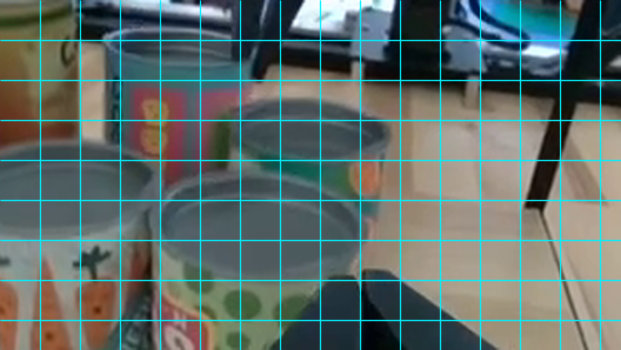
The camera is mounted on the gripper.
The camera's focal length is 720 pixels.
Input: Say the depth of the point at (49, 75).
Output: The point at (49, 75) sits about 28.0 centimetres away.
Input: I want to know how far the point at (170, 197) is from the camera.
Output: About 22.4 centimetres from the camera.
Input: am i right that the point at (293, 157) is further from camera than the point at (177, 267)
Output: Yes
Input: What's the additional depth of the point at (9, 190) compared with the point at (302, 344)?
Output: Depth difference is 15.3 centimetres.
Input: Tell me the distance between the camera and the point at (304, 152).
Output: It's 28.6 centimetres away.
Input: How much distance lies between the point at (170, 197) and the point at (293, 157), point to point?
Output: About 5.5 centimetres.
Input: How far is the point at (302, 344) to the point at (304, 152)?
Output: roughly 20.9 centimetres
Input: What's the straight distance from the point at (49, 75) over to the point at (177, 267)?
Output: They're about 12.5 centimetres apart.
